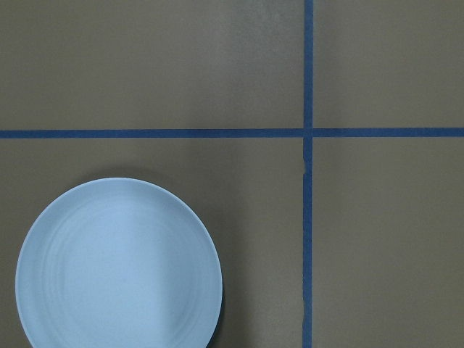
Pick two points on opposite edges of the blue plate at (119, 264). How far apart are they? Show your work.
True size ≈ 22.6 cm
Edge pixels: (17, 262), (219, 262)
Size in the image = 219 − 17 = 202 px
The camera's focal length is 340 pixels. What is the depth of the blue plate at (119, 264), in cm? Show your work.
Depth = focal length × true size / size in the image = 340 × 22.6 / 202 = 38.0 cm
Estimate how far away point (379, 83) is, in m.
0.37
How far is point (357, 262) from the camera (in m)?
0.36
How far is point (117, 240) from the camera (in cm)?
38.4
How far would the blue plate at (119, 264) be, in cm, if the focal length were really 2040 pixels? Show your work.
Depth = focal length × true size / size in the image = 2040 × 22.6 / 202 = 228.2 cm
